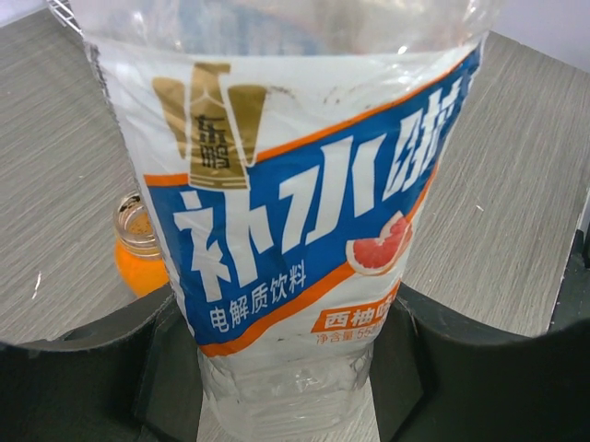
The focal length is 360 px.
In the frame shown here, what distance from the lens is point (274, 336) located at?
0.078 m

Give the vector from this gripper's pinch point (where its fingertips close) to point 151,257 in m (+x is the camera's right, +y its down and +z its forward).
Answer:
(-0.082, 0.002, 0.064)

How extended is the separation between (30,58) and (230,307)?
0.512 m

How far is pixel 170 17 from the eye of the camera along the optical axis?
0.150ft

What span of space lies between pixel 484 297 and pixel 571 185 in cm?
20.1

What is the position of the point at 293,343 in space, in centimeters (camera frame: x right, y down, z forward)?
(-0.1, 2.7, 8.2)

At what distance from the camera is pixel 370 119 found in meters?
0.051

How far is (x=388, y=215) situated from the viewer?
63 millimetres

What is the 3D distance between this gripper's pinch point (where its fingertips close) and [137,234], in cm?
10.4

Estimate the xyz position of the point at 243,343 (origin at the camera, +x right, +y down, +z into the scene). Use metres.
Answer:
(-0.011, 0.026, 0.078)

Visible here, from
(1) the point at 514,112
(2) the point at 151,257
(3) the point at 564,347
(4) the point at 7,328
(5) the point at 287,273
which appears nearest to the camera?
(3) the point at 564,347

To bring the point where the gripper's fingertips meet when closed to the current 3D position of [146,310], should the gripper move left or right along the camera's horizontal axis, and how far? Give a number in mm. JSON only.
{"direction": "left", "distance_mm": 35}

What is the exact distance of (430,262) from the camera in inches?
13.32

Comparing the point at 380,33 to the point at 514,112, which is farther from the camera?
the point at 514,112

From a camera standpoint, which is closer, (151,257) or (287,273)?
(287,273)

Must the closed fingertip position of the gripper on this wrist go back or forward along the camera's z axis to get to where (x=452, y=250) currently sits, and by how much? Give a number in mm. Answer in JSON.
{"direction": "forward", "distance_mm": 199}

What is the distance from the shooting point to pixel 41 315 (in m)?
0.279

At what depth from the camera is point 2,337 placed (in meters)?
0.034

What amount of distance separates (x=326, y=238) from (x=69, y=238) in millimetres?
324

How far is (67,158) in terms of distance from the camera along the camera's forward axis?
35.7 centimetres

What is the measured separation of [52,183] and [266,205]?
365 millimetres

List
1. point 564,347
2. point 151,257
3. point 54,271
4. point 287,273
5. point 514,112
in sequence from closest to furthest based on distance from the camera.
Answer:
point 564,347 < point 287,273 < point 151,257 < point 54,271 < point 514,112

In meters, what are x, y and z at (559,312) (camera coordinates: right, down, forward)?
(0.239, 0.082, 0.325)

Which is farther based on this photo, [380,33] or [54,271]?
[54,271]

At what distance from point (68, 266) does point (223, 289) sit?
11.54 inches

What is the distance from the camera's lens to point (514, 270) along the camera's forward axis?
0.344m
